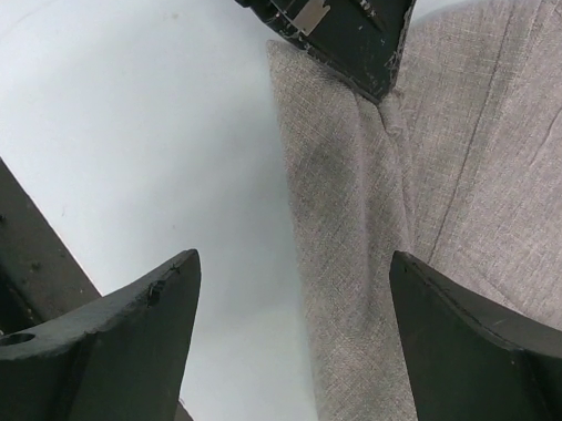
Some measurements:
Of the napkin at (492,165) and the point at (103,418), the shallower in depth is the point at (103,418).
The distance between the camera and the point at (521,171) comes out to 21.7 cm.
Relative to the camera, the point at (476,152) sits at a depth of 20.6 cm.
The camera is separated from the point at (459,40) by 20.5 cm.
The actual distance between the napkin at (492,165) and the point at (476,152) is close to 1.5 cm.
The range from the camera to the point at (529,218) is 21.8 cm.
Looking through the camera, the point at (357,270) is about 19.7 cm away.
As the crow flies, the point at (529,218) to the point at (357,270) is 9.7 cm.
